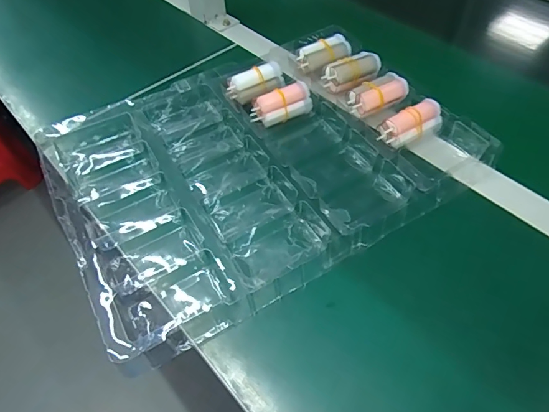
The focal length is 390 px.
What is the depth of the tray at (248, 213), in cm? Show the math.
Opposite edges: (95, 321), (464, 186)
Actual size ≈ 41.1 cm
Size in pixels = √((464 − 95)² + (321 − 186)²) = 393 px
Depth = focal length × actual size / size in pixels = 390 × 41.1 / 393 = 40.8 cm
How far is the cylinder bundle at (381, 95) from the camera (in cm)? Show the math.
Opposite edges: (348, 106), (407, 81)
Actual size ≈ 7.1 cm
Size in pixels = √((407 − 348)² + (106 − 81)²) = 64 px
Depth = focal length × actual size / size in pixels = 390 × 7.1 / 64 = 43.3 cm
